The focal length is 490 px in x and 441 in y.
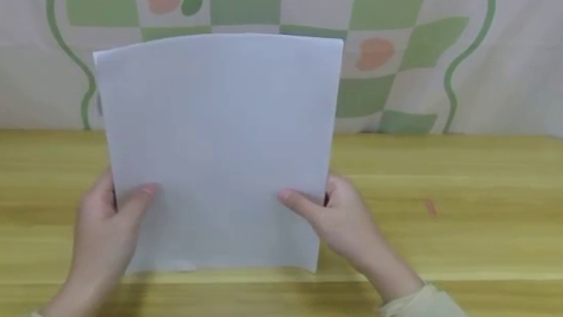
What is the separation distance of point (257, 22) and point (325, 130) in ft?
0.71

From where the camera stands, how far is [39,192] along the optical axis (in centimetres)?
61.3

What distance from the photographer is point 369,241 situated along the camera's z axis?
17.91 inches

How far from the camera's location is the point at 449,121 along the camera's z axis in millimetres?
752

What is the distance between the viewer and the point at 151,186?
476mm

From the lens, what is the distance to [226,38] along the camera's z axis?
37.4 cm

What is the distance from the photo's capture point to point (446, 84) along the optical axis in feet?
2.26

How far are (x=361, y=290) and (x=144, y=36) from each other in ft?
1.34

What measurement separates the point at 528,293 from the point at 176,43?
479 mm

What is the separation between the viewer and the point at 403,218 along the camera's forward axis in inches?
25.08

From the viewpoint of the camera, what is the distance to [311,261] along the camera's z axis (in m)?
0.56

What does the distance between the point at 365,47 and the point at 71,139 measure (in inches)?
17.16

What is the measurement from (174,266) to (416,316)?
0.852 ft

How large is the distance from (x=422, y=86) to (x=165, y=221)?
0.41m

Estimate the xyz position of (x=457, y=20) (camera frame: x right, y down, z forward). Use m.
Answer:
(0.220, -0.192, 0.602)

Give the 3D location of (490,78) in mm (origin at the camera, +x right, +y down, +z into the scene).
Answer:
(291, -125, 683)

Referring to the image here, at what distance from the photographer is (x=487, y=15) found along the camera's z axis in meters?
0.60

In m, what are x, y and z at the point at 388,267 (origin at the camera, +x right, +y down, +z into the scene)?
(0.092, 0.103, 0.447)
